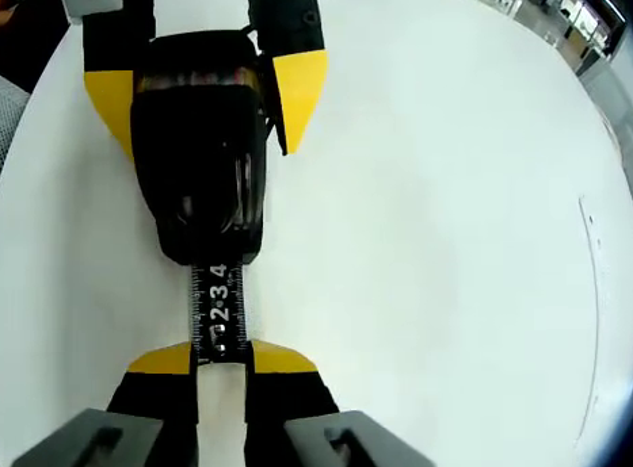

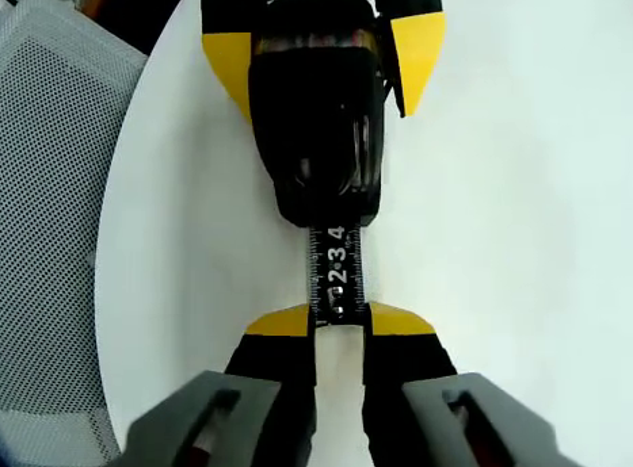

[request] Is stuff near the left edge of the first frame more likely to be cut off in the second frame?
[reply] no
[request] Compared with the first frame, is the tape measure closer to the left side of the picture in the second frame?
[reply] no
